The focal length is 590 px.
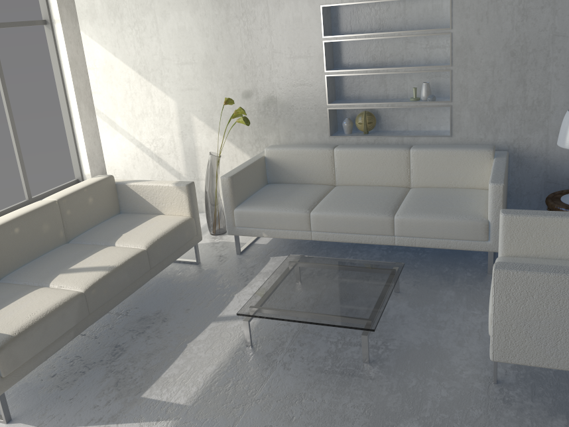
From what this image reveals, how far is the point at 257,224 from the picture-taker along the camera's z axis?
4112mm

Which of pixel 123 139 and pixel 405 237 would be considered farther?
pixel 123 139

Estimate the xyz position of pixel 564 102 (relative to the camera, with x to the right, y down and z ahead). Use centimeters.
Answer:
(187, -74, 390)

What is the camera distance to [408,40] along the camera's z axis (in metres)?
4.34

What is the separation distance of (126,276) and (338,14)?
254cm

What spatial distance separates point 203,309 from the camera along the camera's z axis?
354cm

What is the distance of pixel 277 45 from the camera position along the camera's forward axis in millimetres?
4501

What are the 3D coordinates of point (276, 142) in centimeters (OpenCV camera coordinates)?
(-7, -58, 478)

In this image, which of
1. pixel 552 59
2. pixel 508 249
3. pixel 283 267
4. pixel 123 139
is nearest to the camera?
pixel 508 249

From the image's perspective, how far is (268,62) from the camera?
180 inches

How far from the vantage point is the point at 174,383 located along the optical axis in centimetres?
286

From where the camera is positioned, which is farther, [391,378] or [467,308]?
[467,308]

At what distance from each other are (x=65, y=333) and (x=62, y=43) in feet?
13.6

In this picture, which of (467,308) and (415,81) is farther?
(415,81)

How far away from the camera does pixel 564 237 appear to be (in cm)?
288

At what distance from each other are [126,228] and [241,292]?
89 cm

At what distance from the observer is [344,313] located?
2968 mm

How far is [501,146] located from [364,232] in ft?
4.02

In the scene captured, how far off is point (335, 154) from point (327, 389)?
2.10 meters

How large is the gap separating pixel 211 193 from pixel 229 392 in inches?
83.2

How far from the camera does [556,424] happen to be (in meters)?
2.36

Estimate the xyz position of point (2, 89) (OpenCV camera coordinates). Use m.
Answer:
(-2.69, -1.19, 5.63)

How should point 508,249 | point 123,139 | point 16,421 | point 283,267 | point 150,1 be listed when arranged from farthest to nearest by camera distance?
point 123,139 → point 150,1 → point 283,267 → point 508,249 → point 16,421
